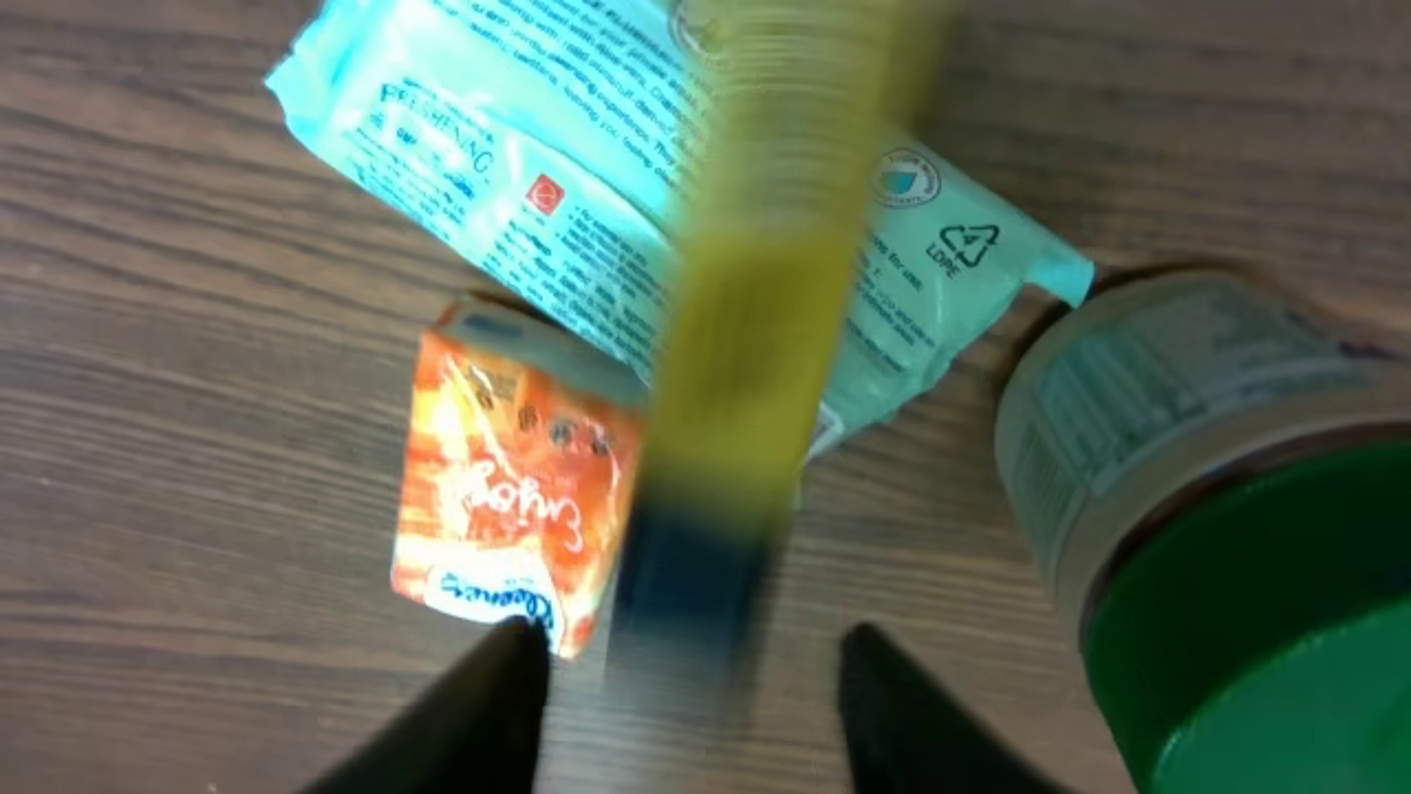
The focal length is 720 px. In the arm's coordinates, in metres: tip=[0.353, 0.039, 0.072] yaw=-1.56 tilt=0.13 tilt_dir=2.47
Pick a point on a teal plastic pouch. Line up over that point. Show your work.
Teal plastic pouch: at (552, 199)
Going straight down, the gripper lands at: (730, 375)
Error right in the picture ≈ -0.030 m
Error up in the picture ≈ 0.045 m
Picture right, in the arm's axes = (cos(yaw), sin(yaw)) = (cos(-1.56), sin(-1.56)) = (0.011, -1.000)
Picture up, in the arm's axes = (-sin(yaw), cos(yaw)) = (1.000, 0.011)
Move = error right × picture right + error up × picture up = -0.030 × (0.011, -1.000) + 0.045 × (1.000, 0.011) = (0.045, 0.030) m
Target = tip + move = (0.353, 0.039) + (0.045, 0.030) = (0.398, 0.069) m
Distance to move = √(0.045² + 0.030²) = 0.054 m
Lined up before the move (within 0.02 m)? 0.054 ≥ 0.02, so no
